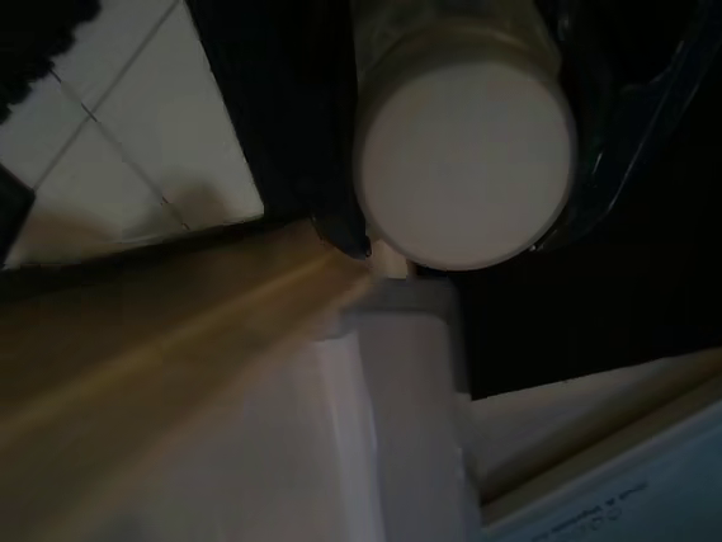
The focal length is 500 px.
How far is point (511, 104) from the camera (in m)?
0.06
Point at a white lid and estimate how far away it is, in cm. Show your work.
Location: (466, 145)
Edge pixels: (356, 178), (574, 149)
Apparent span = sqrt((574 - 356)**2 + (178 - 149)**2) = 220 px
True span ~ 3.0 cm
Distance from the camera = focal length * true span / apparent span = 500 * 3.0 / 220 = 6.8 cm
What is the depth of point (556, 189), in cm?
7.0
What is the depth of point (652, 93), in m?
0.06
